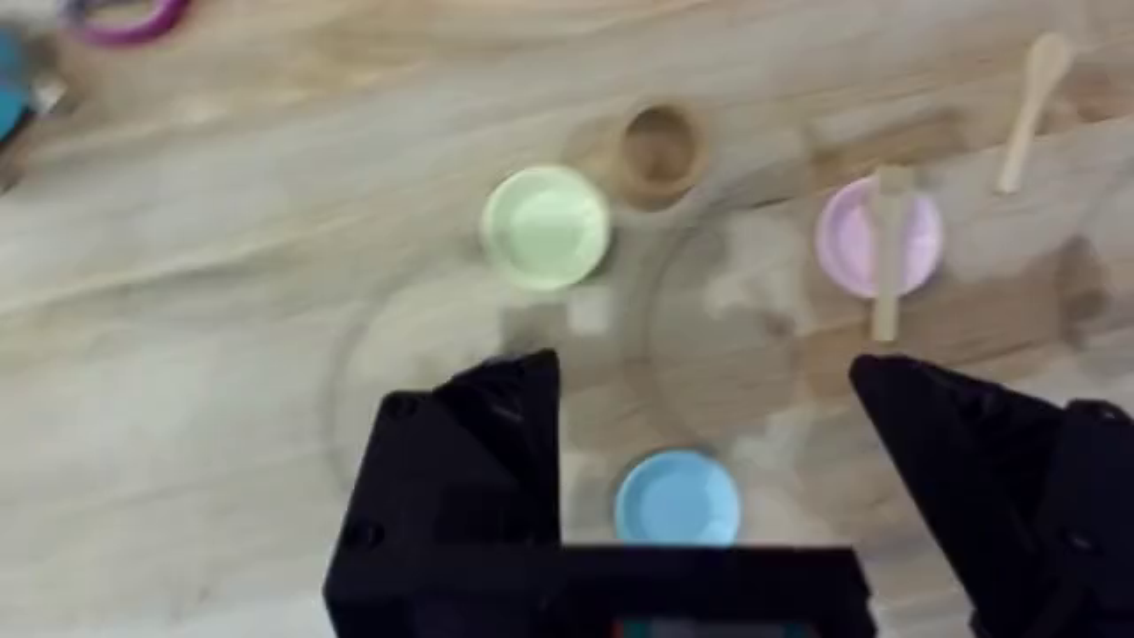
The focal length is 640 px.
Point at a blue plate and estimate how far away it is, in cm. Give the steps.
Location: (674, 497)
Edges: (615, 497), (737, 497)
Apparent size = 737 − 615 = 122 px
Actual size ≈ 7.9 cm
Depth = focal length × actual size ÷ apparent size = 640 × 7.9 ÷ 122 = 41.4 cm
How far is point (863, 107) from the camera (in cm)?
42.6
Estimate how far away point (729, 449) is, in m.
0.43
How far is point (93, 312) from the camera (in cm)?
42.1
